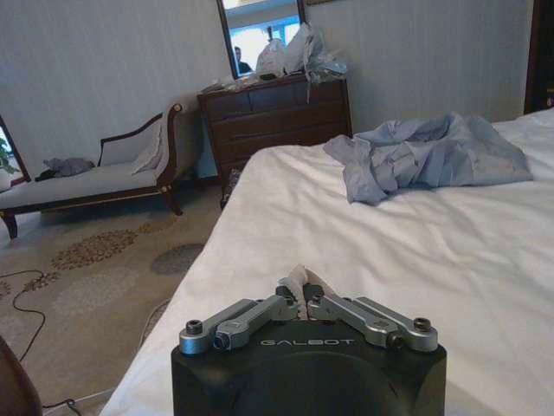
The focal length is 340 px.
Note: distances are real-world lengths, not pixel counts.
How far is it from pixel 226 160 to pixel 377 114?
1.456 metres

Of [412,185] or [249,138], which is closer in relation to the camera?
[412,185]

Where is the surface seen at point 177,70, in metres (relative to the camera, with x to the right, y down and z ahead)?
(-0.926, -1.292, 3.089)

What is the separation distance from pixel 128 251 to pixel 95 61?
195.7 centimetres

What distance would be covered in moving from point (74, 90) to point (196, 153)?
1.340m

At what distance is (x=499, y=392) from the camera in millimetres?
295

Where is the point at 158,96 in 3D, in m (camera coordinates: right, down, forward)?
(-1.125, -1.087, 3.184)

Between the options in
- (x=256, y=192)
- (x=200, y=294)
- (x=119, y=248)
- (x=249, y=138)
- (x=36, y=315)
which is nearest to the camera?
(x=200, y=294)

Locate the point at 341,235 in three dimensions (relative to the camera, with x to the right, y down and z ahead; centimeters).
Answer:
(11.1, 4.0, 60.8)

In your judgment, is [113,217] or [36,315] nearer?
[36,315]

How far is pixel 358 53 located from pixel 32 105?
3.134 metres

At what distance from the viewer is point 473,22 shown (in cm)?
281.5

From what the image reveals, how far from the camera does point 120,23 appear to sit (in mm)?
2970

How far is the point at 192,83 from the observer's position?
3122 mm

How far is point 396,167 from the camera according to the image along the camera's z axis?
0.733 metres

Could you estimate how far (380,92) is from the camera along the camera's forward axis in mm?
3065

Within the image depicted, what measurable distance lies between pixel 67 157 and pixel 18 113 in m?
0.590

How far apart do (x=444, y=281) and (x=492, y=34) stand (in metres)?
3.291

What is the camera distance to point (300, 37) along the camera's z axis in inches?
101.95

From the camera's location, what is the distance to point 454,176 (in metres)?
0.740

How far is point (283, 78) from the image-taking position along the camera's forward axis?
2.610 meters

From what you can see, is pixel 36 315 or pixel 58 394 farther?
pixel 36 315

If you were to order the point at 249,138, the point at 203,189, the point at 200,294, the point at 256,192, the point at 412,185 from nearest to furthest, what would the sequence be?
1. the point at 200,294
2. the point at 412,185
3. the point at 256,192
4. the point at 249,138
5. the point at 203,189
